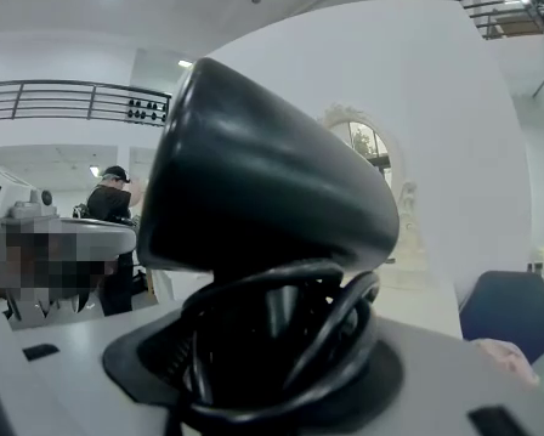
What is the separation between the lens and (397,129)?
699mm

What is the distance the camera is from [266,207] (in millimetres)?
77

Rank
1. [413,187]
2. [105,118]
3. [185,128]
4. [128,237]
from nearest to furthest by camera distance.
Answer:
[185,128] → [128,237] → [413,187] → [105,118]

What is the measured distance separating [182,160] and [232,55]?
2204mm

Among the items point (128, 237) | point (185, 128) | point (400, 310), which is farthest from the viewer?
point (400, 310)

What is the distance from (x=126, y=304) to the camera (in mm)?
1257

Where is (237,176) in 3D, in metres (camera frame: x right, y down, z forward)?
(-0.013, -0.016, 0.069)

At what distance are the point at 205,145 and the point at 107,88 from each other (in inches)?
175.40

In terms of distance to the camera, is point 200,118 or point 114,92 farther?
point 114,92

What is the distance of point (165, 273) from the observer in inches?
53.47

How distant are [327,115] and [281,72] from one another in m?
0.57

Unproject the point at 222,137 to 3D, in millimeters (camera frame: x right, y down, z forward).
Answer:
(-18, -30, 64)

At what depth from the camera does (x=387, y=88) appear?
687 mm

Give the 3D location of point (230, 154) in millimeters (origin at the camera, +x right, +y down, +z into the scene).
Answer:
(-16, -24, 66)

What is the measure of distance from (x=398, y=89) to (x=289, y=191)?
1.00m

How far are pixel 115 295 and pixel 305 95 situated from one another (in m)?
2.10

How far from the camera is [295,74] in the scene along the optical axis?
1008 mm

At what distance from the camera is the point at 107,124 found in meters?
2.21

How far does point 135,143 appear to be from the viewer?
2.51 m

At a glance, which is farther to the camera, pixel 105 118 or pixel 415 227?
pixel 105 118

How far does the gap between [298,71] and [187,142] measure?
132.9 centimetres

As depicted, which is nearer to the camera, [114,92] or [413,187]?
[413,187]

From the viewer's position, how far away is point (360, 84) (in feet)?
2.52
